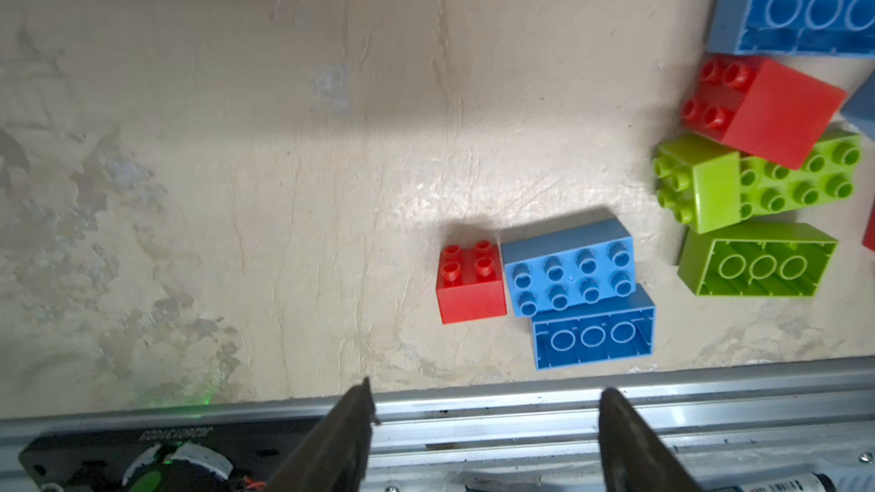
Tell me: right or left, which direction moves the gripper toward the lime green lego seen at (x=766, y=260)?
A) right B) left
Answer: A) right
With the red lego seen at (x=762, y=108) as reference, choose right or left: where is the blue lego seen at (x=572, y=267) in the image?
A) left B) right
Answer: A) left
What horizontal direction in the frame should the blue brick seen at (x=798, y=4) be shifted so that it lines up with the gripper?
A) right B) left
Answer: B) left
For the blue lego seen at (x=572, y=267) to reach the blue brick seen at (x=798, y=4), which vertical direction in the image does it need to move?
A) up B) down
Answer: A) up
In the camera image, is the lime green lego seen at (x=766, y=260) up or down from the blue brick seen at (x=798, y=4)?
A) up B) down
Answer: B) down
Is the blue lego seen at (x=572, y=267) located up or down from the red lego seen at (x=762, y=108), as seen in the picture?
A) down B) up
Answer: A) down
